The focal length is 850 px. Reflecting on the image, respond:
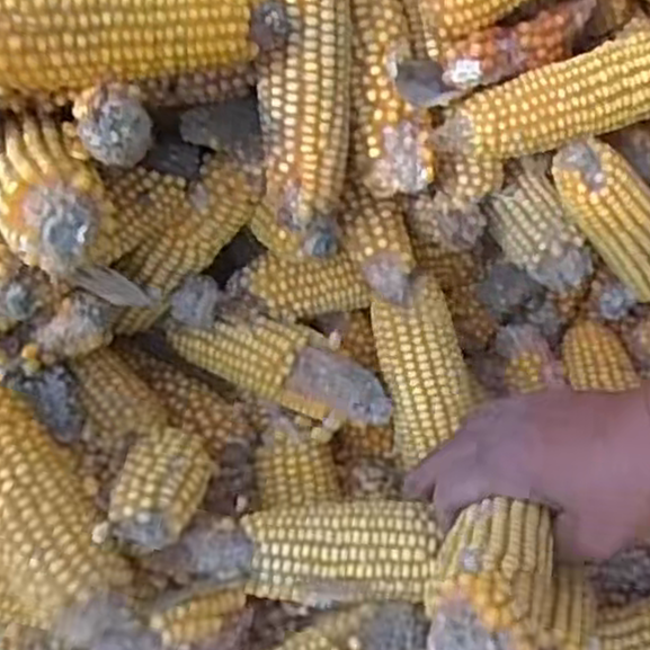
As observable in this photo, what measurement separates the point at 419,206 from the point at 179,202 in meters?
0.146

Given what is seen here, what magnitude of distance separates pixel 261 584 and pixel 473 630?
141 millimetres

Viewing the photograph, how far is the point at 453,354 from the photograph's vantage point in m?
0.507

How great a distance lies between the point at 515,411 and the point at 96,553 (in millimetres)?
221

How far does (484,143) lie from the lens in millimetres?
448

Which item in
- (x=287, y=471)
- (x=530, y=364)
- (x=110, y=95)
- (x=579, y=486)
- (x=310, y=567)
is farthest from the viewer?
(x=530, y=364)

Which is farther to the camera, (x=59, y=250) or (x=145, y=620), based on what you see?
(x=145, y=620)

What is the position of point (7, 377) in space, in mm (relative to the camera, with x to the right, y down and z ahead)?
(-173, 28, 482)

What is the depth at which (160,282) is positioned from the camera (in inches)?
20.20

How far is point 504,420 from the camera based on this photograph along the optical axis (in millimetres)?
450

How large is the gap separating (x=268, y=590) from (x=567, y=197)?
0.270m

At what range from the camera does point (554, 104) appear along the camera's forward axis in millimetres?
444

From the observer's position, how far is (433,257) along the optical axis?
1.849 ft

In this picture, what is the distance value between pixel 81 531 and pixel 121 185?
0.175 meters

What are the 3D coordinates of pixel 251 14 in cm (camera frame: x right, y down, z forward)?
(-3.4, -14.3, 38.4)

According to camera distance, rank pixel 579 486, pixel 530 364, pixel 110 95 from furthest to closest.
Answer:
pixel 530 364
pixel 579 486
pixel 110 95

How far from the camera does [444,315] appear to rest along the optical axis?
51.1 cm

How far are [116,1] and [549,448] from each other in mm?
278

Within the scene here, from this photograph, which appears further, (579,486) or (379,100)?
(379,100)

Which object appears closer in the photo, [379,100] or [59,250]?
[59,250]

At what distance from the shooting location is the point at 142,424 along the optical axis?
50.2 centimetres

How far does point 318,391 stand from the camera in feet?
1.674

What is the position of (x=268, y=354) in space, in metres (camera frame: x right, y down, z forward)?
(-0.033, 0.017, 0.514)
